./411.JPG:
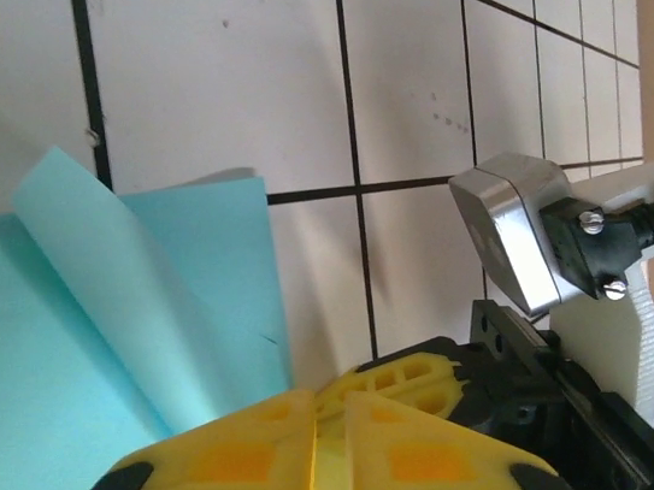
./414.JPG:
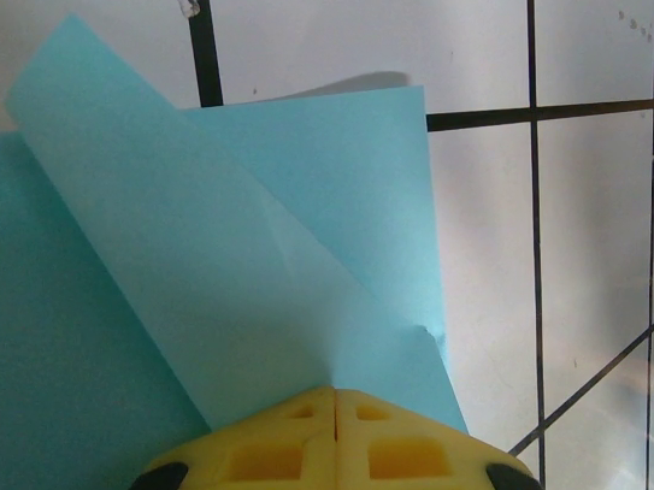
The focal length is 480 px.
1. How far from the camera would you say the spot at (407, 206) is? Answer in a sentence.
The camera is separated from the spot at (407, 206) by 105 mm.
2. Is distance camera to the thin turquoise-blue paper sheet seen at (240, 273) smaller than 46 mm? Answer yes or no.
no
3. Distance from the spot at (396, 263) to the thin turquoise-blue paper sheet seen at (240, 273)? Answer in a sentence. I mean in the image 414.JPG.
The distance of the thin turquoise-blue paper sheet seen at (240, 273) from the spot at (396, 263) is about 39 mm.
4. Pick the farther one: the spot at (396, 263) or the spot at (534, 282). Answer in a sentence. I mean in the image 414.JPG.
Of the spot at (396, 263) and the spot at (534, 282), the one with the larger depth is the spot at (534, 282).
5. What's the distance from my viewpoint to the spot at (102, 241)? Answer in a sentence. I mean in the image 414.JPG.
The distance from the camera to the spot at (102, 241) is 66 mm.
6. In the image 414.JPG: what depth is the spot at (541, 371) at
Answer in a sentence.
The camera is separated from the spot at (541, 371) by 153 mm.
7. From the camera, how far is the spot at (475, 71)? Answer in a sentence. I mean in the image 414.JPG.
The spot at (475, 71) lies at roughly 117 mm from the camera.
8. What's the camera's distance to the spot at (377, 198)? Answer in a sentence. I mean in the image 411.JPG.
The distance between the lens and the spot at (377, 198) is 202 mm.
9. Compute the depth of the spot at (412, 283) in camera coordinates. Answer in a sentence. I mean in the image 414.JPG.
Measured from the camera, the spot at (412, 283) is 109 mm away.
